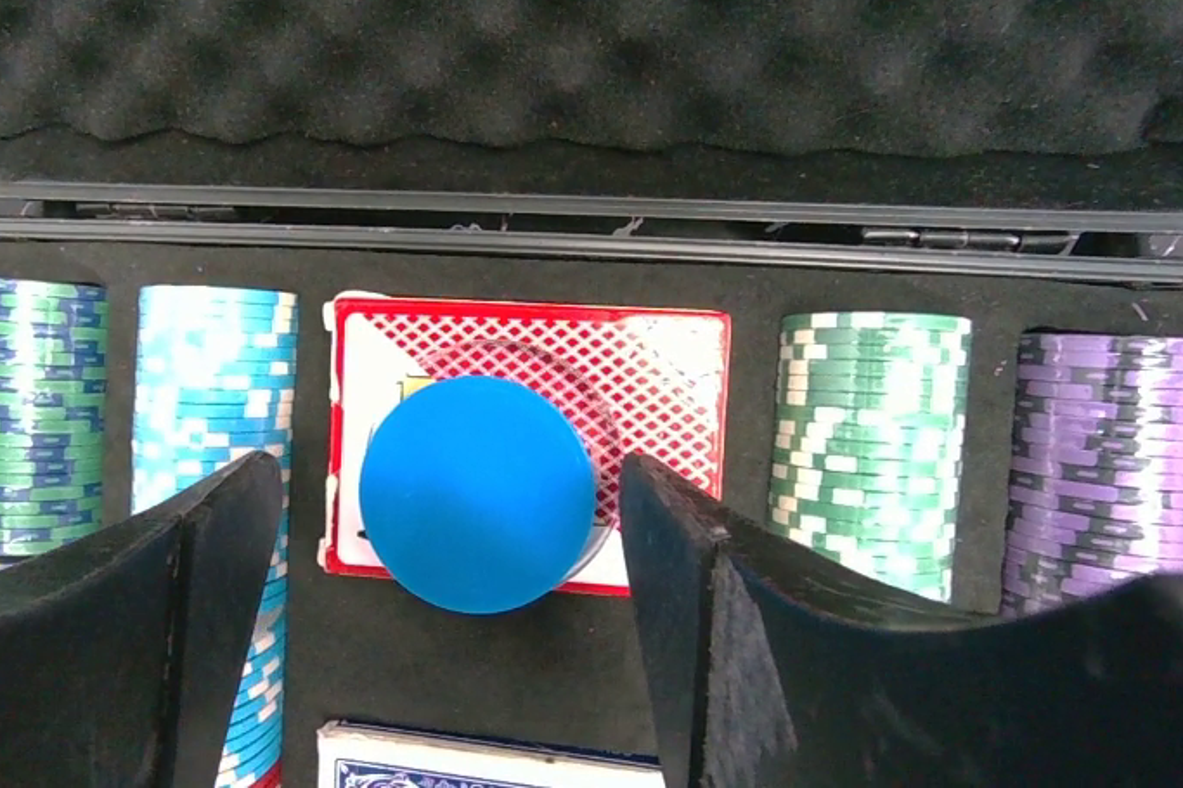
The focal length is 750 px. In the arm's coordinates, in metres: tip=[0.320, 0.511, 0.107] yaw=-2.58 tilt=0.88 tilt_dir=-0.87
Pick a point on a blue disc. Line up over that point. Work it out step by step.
Blue disc: pixel (475, 468)
Spot straight below the gripper: (452, 464)
Gap right in the picture ~ 0.005 m
Gap up in the picture ~ -0.001 m
Picture right, in the arm's axes = (cos(yaw), sin(yaw)) = (cos(-2.58), sin(-2.58)) = (-0.846, -0.533)
Picture up, in the arm's axes = (-sin(yaw), cos(yaw)) = (0.533, -0.846)
Move = gap right * picture right + gap up * picture up = 0.005 * (-0.846, -0.533) + (-0.001) * (0.533, -0.846) = (-0.005, -0.002) m
Goal = tip + move = (0.320, 0.511) + (-0.005, -0.002) = (0.315, 0.509) m
Distance to move = sqrt((-0.005)**2 + (-0.002)**2) = 0.005 m
Lined up before the move (within 0.02 m)? 0.005 < 0.02, so yes
